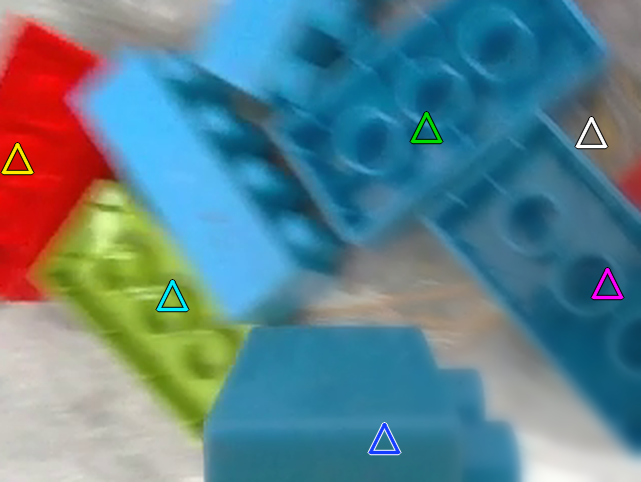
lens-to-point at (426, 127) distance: 0.164 meters
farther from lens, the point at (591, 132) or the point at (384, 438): the point at (591, 132)
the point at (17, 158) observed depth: 0.198 meters
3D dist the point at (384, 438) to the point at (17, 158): 0.166 meters
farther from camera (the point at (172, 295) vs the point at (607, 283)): the point at (172, 295)
